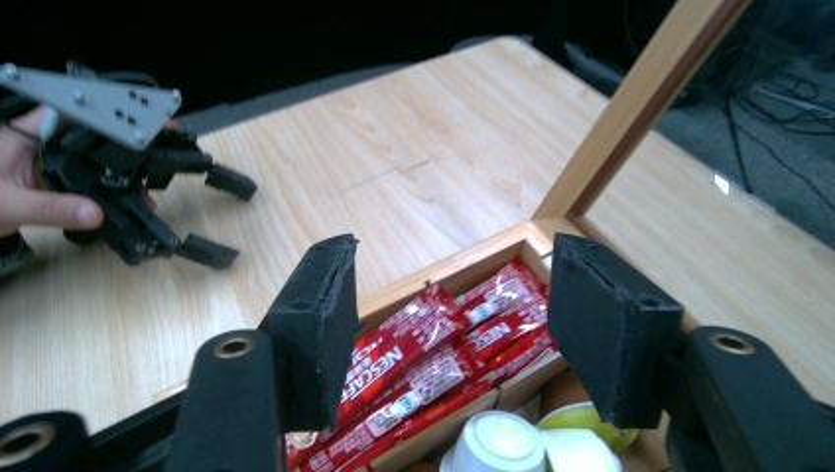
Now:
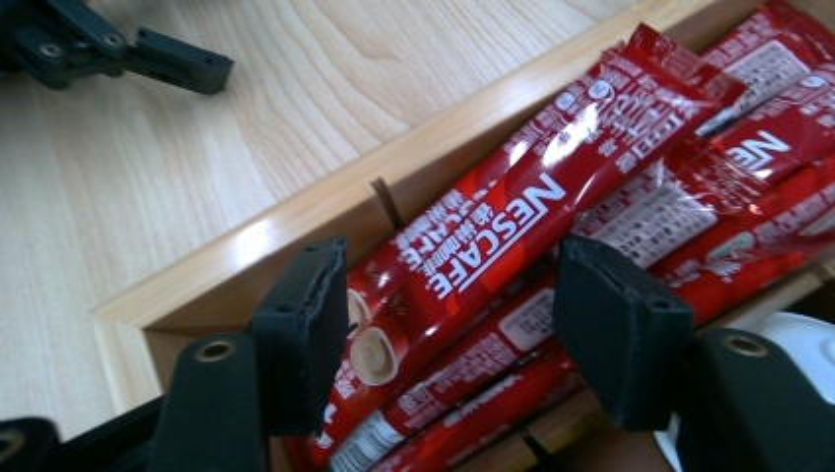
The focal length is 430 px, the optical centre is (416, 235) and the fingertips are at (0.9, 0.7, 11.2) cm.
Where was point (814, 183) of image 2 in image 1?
[519, 349]
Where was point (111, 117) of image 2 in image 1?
[149, 279]
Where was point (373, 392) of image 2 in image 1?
[298, 453]
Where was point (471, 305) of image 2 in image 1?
[355, 408]
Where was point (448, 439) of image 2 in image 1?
out of view
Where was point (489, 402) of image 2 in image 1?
[356, 463]
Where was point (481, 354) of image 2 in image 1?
[355, 436]
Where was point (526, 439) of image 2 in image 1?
[369, 470]
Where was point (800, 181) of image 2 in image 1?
[513, 349]
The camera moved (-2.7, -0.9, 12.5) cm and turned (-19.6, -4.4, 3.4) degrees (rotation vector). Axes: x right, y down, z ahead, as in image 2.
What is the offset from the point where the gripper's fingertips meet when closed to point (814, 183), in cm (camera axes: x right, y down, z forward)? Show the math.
In image 1: (519, 349)
Lens distortion: small
With the camera's turn undone = (519, 349) rotated by (19.6, 4.4, -3.4) degrees = (554, 193)
Parallax in x = 554 - 814 = -260 px
Pixels from centre = 554 - 416 = 138 px
Depth = (focal length · move right - pixels from centre · move ahead) / parallax = (430 · (-2.7) - 138 · 12.5) / (-260) = (-1161 - 1725) / (-260) = -2886 / (-260) = 11.1 cm
Right of the camera = (x - centre x) · depth / focal length = (814 - 416) · 11.1 / 430 = 10.3 cm
Down from the camera = (y - centre y) · depth / focal length = (183 - 235) · 11.1 / 430 = -1.3 cm
Offset = (right, down, depth) - fingertips = (10.3, -1.3, 11.1) - (0.9, 0.7, 11.2) = (9.4, -2.0, -0.1) cm
Between the fingers? no
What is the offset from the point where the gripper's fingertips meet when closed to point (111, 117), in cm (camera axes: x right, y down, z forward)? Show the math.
In image 1: (149, 279)
Lens distortion: small
With the camera's turn undone = (149, 279) rotated by (19.6, 4.4, -3.4) degrees = (187, 146)
Parallax in x = 187 - 111 = 76 px
Pixels from centre = 187 - 416 = -229 px
Depth = (focal length · move right - pixels from centre · move ahead) / parallax = (430 · (-2.7) - (-229) · 12.5) / 76 = (-1161 - (-2862.5)) / 76 = 1701.5 / 76 = 22.4 cm
Right of the camera ≈ -16.1 cm
Down from the camera ≈ -6.3 cm
Offset = (right, down, depth) - fingertips = (-16.1, -6.3, 22.4) - (0.9, 0.7, 11.2) = (-17.0, -7.0, 11.2) cm
Between the fingers? no
